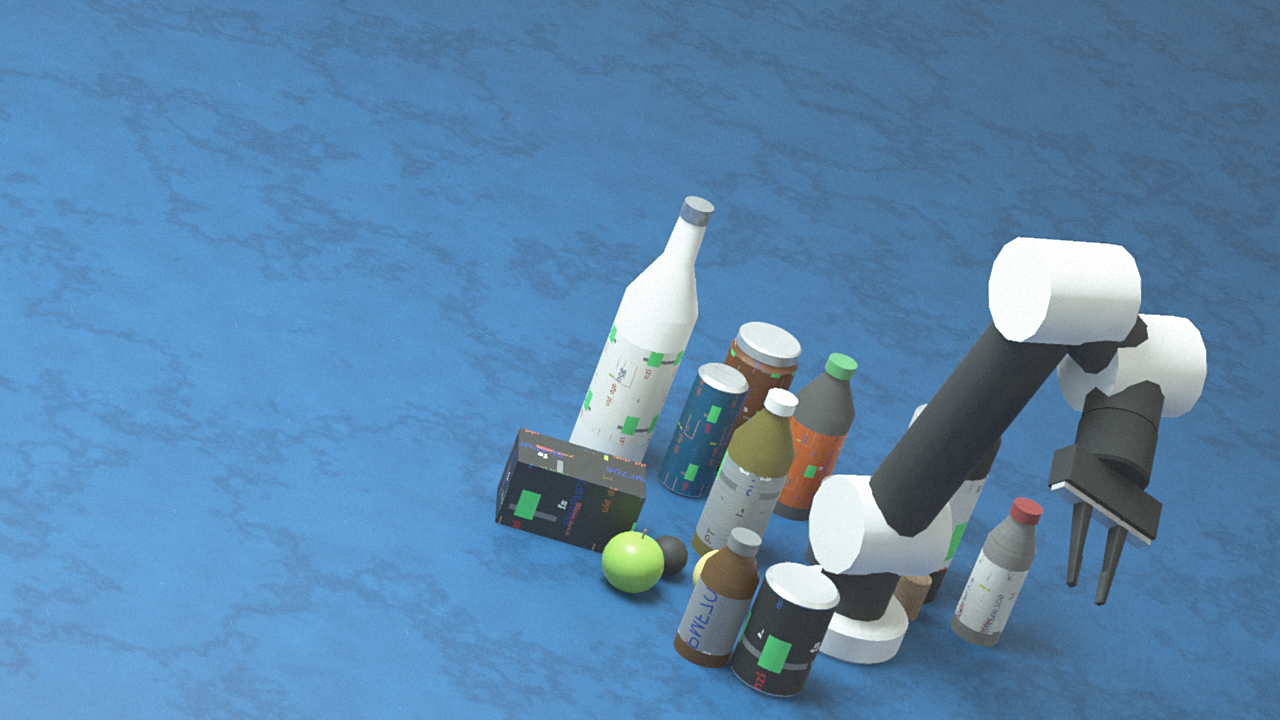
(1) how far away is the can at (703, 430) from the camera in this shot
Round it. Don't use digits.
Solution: Four hundred fifty centimetres.
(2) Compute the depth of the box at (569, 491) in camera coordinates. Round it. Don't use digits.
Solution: Four hundred thirty-five centimetres.
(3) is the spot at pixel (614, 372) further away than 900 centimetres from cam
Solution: No.
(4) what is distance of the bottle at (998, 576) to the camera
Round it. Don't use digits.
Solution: Four hundred forty-three centimetres.
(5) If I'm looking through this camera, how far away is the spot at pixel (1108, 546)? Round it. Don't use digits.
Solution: Four hundred eleven centimetres.
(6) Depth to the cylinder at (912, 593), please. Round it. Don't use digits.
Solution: Four hundred forty-five centimetres.
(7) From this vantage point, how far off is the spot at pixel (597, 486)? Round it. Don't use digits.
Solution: Four hundred thirty-five centimetres.
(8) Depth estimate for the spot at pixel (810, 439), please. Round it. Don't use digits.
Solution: Four hundred fifty-three centimetres.
